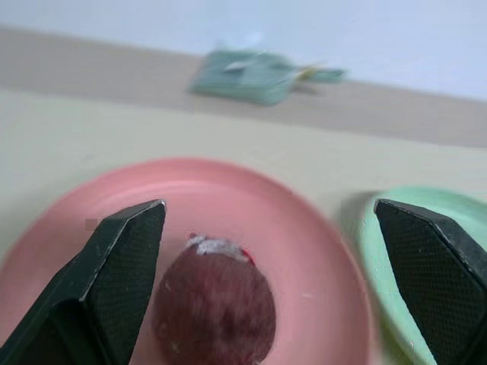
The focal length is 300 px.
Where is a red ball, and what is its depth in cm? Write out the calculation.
Position in the image: (215, 309)
Opposite edges: (156, 304), (274, 304)
Apparent size = 274 - 156 = 118 px
True size ≈ 5.2 cm
Depth = focal length × true size / apparent size = 300 × 5.2 / 118 = 13.2 cm
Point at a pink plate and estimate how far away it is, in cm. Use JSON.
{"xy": [218, 199], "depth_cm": 22.6}
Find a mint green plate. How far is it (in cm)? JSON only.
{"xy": [467, 211], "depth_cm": 26.1}
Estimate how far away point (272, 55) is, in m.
0.477
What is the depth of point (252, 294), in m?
0.130
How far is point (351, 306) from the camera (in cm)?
16.9
